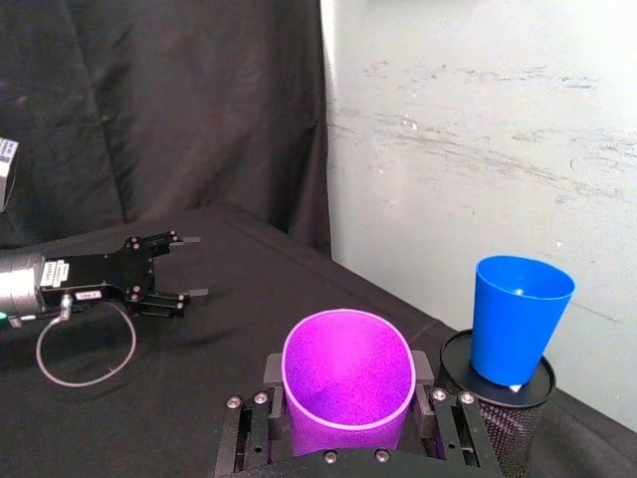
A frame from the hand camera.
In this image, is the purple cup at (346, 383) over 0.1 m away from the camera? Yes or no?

yes

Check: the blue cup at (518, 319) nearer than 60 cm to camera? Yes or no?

yes

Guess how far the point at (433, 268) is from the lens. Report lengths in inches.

33.4 in

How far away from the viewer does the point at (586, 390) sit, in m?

0.648 m

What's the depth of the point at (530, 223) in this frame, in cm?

64.8 cm

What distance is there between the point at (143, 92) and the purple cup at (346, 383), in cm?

76.8 cm

